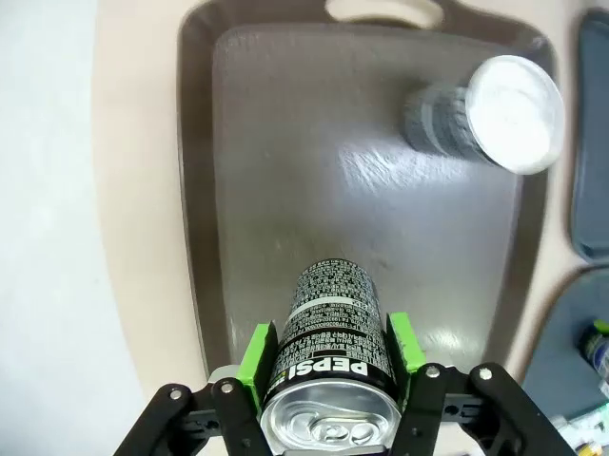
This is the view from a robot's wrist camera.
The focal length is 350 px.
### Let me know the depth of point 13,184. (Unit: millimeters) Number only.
255

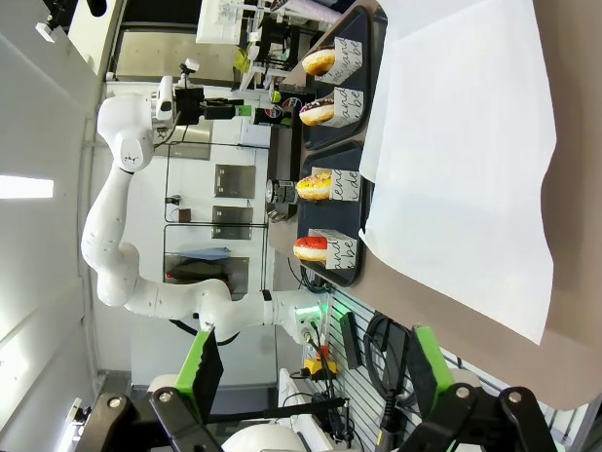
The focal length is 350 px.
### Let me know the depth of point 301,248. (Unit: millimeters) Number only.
640

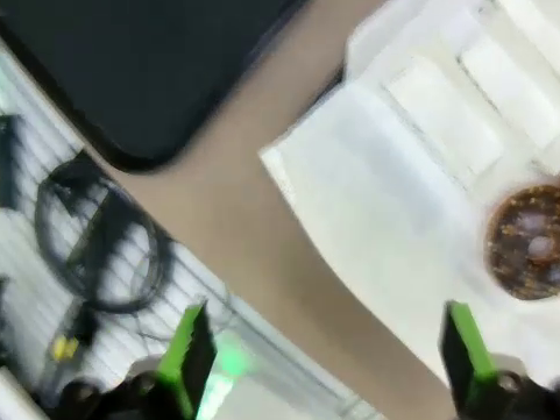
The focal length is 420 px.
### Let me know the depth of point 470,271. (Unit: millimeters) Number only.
316

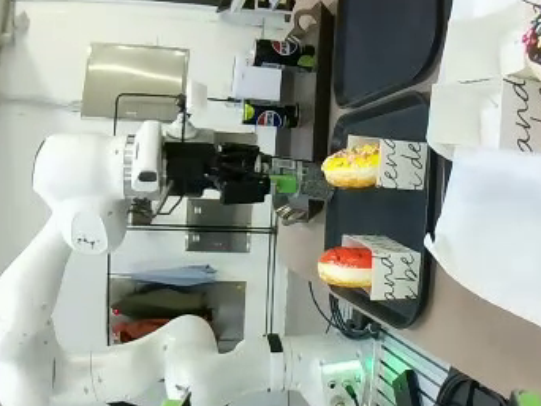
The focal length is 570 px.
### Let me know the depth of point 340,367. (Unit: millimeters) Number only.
1149

